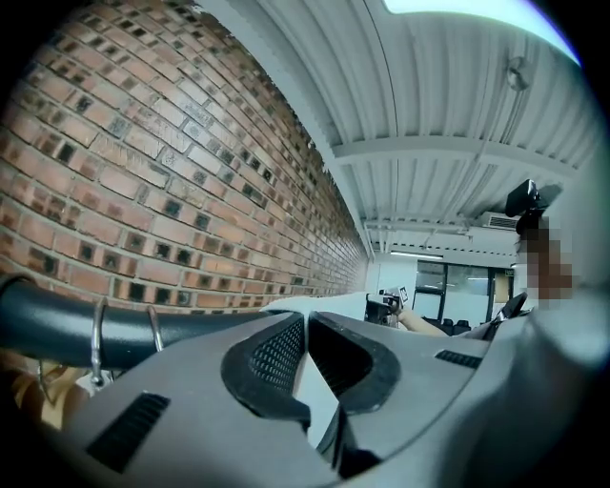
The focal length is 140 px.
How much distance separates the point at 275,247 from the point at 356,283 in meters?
2.480

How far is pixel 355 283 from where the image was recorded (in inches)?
102.60

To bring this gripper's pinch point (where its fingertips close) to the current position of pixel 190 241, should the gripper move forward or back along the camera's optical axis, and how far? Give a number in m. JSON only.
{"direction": "forward", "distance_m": 0.256}

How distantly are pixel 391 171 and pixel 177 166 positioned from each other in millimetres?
1913

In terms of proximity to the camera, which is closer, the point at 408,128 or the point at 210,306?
the point at 210,306

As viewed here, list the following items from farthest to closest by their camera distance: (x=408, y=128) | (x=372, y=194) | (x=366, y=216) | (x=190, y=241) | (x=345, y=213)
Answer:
1. (x=366, y=216)
2. (x=372, y=194)
3. (x=345, y=213)
4. (x=408, y=128)
5. (x=190, y=241)

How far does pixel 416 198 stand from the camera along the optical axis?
1.717 m

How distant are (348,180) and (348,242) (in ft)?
2.792

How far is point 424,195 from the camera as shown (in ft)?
5.257

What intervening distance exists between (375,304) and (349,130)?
1479 mm

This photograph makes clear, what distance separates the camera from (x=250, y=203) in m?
0.541

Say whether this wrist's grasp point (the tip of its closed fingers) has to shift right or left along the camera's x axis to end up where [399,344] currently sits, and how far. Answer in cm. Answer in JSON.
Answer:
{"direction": "right", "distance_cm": 4.0}

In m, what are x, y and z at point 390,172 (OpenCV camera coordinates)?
(1.049, -0.848, 1.474)

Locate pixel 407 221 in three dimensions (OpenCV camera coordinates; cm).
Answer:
(189.4, -39.7, 226.3)

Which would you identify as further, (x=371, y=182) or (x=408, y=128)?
(x=371, y=182)

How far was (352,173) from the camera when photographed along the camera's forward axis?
1689 mm

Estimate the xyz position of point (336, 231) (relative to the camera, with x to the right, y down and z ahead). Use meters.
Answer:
(0.337, -0.122, 1.399)

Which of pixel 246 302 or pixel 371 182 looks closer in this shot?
pixel 246 302

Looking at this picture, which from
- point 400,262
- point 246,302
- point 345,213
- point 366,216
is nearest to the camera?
point 246,302

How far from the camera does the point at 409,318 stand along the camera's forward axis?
1.310ft

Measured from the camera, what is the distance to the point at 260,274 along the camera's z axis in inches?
24.37

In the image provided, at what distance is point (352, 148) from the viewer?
48.35 inches

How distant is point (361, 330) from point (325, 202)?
1.120 m

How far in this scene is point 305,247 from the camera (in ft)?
3.036

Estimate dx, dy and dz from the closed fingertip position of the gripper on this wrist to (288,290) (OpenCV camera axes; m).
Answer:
(-0.092, 0.216, 0.693)

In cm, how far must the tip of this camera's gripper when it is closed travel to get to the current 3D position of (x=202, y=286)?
45.4

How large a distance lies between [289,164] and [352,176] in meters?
1.340
